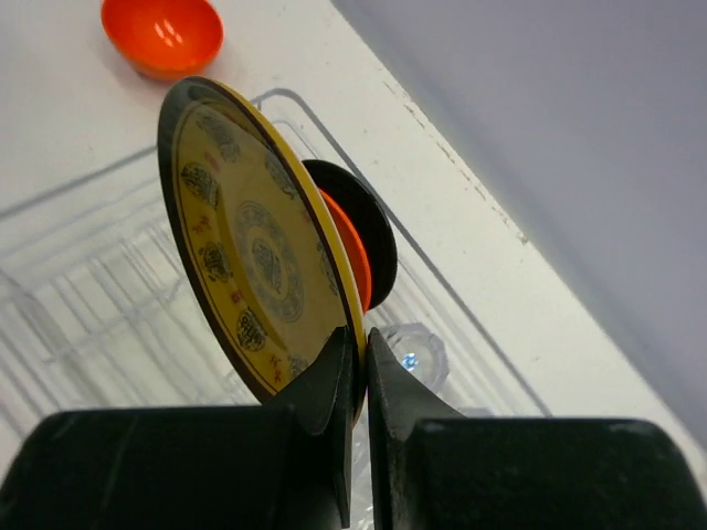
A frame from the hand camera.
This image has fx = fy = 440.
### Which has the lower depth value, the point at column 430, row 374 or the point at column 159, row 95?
the point at column 430, row 374

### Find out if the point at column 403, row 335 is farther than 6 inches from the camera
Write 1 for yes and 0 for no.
1

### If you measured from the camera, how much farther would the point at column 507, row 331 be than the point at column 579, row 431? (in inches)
around 19.6 inches

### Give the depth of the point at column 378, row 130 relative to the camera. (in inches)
around 21.8 inches

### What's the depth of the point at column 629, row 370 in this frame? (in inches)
around 22.9 inches

